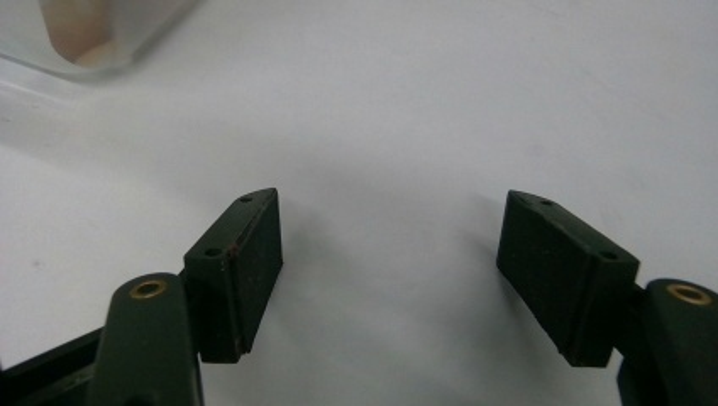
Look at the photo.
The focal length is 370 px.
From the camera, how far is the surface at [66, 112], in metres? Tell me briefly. The camera is separated from the surface at [66, 112] by 0.132 m.
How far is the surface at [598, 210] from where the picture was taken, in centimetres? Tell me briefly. Looking through the camera, the surface at [598, 210] is about 11.3 cm away.
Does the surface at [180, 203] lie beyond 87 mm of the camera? Yes.
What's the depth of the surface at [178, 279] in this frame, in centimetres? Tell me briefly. The surface at [178, 279] sits 6.2 cm from the camera.
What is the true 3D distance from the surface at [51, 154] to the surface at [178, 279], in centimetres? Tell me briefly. The surface at [51, 154] and the surface at [178, 279] are 9.9 cm apart.
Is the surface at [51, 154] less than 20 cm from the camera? Yes.
